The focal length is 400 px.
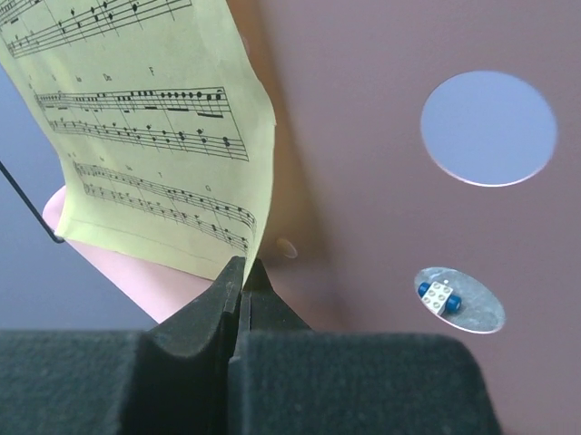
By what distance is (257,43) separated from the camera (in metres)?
0.083

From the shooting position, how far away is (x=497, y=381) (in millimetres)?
109

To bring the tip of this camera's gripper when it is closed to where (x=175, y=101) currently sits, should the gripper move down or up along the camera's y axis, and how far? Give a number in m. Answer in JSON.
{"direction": "up", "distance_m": 0.054}

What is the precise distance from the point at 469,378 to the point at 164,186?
0.143m

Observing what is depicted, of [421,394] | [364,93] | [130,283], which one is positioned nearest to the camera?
[421,394]

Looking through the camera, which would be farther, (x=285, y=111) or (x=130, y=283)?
(x=130, y=283)

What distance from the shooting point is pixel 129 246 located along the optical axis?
0.673ft

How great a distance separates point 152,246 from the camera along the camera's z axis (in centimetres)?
19.7

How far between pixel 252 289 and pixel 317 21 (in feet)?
0.220

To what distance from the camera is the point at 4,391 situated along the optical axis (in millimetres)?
29

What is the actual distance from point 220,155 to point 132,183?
7.3 centimetres

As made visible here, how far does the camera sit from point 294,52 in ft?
0.256

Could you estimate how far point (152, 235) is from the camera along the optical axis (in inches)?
7.60

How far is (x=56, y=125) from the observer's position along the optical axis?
189 mm

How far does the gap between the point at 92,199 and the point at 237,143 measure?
143 mm

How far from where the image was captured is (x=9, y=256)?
0.549 meters

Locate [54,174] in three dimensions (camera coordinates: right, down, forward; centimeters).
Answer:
(-34.8, -6.4, 55.3)

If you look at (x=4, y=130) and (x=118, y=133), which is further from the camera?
(x=4, y=130)

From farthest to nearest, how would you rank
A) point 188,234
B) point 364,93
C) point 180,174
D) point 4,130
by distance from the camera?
point 4,130
point 188,234
point 180,174
point 364,93

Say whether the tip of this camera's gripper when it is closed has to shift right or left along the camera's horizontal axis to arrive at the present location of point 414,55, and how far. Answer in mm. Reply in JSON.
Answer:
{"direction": "right", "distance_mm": 37}

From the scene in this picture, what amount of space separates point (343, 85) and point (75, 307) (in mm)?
713

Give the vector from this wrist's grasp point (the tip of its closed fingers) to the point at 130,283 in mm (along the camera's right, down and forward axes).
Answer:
(-65, 16, 49)

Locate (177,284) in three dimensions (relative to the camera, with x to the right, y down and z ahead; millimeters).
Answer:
(-55, 33, 189)

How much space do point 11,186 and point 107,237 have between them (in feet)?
1.395

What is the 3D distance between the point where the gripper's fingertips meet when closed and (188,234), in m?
0.037

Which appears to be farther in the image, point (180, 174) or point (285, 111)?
point (180, 174)

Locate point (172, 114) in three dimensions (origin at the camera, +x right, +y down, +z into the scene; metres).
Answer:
(-0.038, -0.033, 0.123)
